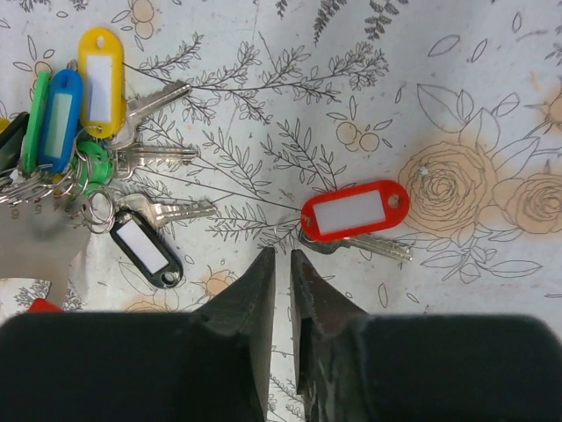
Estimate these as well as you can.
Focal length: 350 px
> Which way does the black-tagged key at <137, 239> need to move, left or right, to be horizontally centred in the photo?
right
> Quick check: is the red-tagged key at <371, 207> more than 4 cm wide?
no
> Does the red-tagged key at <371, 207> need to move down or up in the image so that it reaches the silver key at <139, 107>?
up
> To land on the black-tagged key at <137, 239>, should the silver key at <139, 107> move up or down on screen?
down
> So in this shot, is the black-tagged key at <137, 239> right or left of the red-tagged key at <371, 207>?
left
